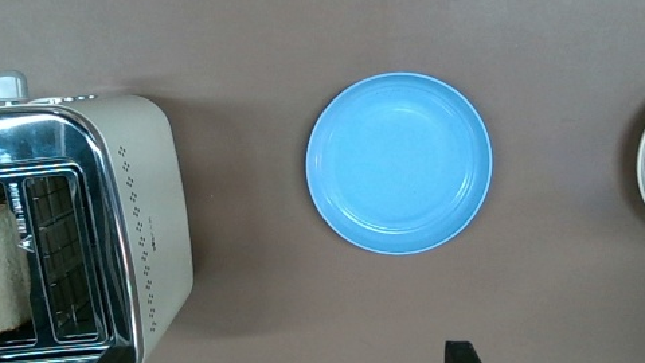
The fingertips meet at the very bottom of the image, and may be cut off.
> How far are the pincers' tips from the toaster @ x=82, y=167?
29.9 centimeters
> How far to the side of the end effector does the blue plate @ x=398, y=167 lie?
right 8.8 centimeters
> I want to know how far the blue plate @ x=398, y=167 is from the camera.
57.3 centimeters
> Need the vertical delta between the gripper's pointing axis and the blue plate @ x=398, y=167 in tool coordinates.
up 1.4 centimeters
